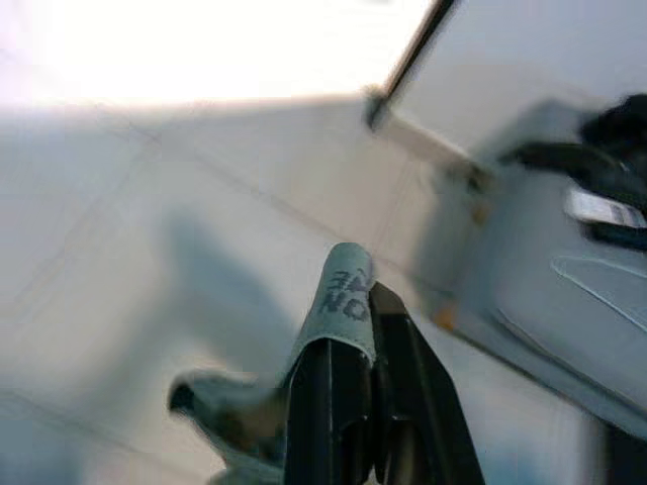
[INFO] distance to the point at (102,182) minus distance to the grey garment at pixel (342,287): 76.2 centimeters
[INFO] the point at (149,156) depth from viewpoint: 90.1 centimeters
[INFO] the point at (115,101)/the point at (439,391) closer to camera: The point at (439,391)
[INFO] larger camera distance the point at (42,175) or the point at (336,299): The point at (42,175)
[INFO] 3D distance between the grey garment at pixel (342,287) and the point at (115,101): 99.4 centimeters
